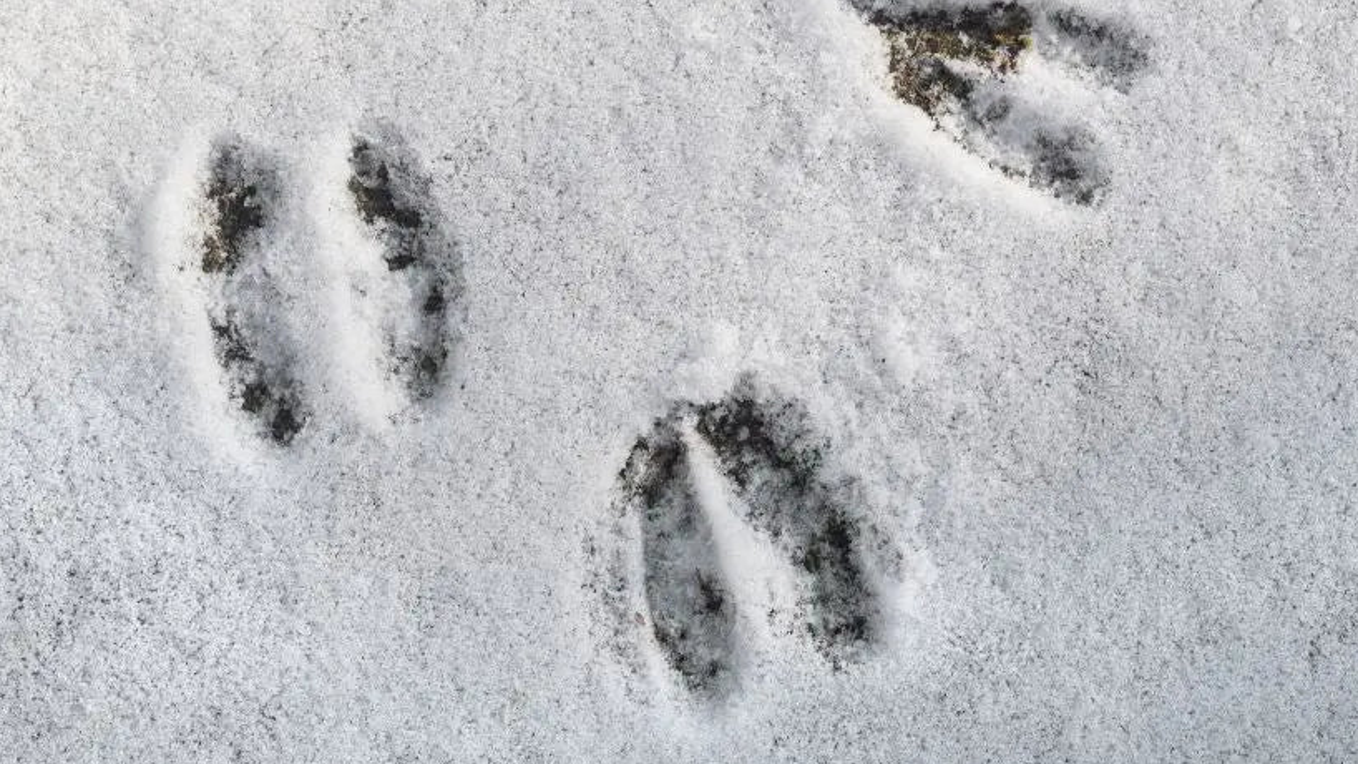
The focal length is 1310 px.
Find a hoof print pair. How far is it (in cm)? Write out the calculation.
Location: (286, 241)
Endpoints: (206, 314), (445, 235)
Span in the image = √((445 - 206)² + (314 - 235)²) = 252 px
True span ≈ 4.6 cm
Depth = focal length × true span / span in the image = 1310 × 4.6 / 252 = 23.9 cm
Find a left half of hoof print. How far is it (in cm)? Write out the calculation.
Location: (246, 289)
Endpoints: (226, 140), (273, 442)
Span in the image = √((273 - 226)² + (442 - 140)²) = 306 px
True span ≈ 5.5 cm
Depth = focal length × true span / span in the image = 1310 × 5.5 / 306 = 23.5 cm
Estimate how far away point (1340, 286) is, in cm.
23.4
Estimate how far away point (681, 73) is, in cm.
23.8
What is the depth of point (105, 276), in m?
0.240
